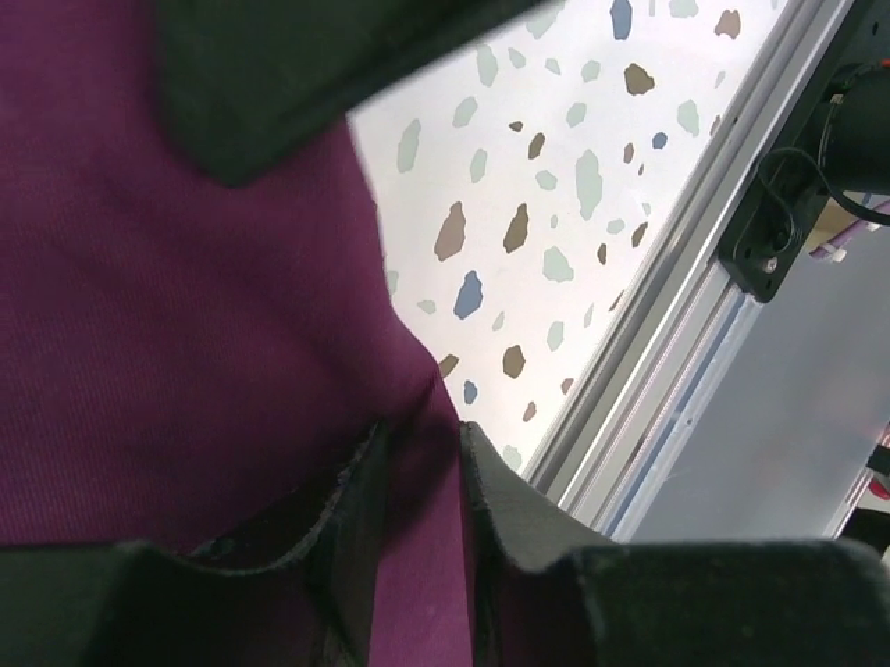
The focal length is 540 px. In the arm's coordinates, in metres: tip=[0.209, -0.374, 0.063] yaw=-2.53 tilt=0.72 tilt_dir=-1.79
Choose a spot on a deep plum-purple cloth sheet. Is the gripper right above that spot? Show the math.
Deep plum-purple cloth sheet: pixel (205, 339)
Where the gripper would land: (418, 422)
Error right in the image ≈ -0.049 m
Error up in the image ≈ 0.032 m
Image right, in the arm's axes = (cos(yaw), sin(yaw)) = (cos(-2.53), sin(-2.53)) = (-0.819, -0.574)
Image up, in the arm's axes = (-sin(yaw), cos(yaw)) = (0.574, -0.819)
Move = error right · image right + error up · image up = -0.049 · (-0.819, -0.574) + 0.032 · (0.574, -0.819) = (0.058, 0.002) m
Goal = tip + move = (0.209, -0.374) + (0.058, 0.002) = (0.267, -0.372) m
Length of the move = √(0.058² + 0.002²) = 0.058 m
Lined up (within 0.02 m)? 0.058 ≥ 0.02, so no
